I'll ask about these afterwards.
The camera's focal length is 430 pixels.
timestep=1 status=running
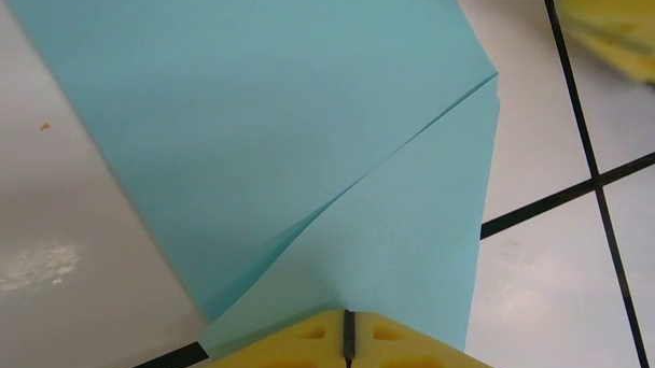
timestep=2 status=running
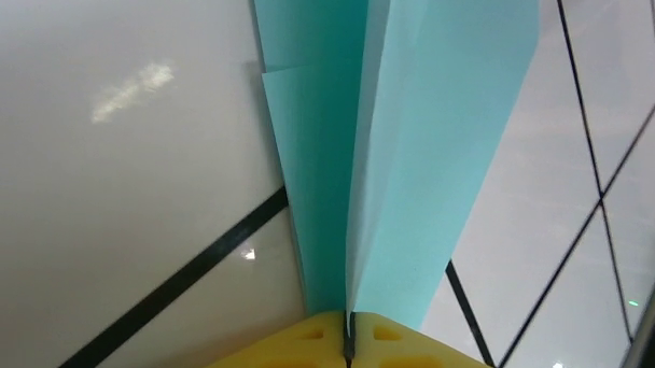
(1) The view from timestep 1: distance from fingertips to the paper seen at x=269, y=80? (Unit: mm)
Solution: approximately 59 mm
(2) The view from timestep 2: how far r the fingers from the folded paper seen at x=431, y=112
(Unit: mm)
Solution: approximately 61 mm
